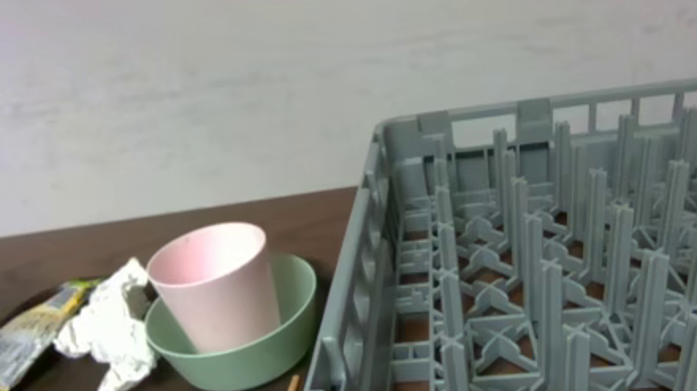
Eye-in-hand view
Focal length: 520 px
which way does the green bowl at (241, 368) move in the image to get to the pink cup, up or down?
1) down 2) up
2
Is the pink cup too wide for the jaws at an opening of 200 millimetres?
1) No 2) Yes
1
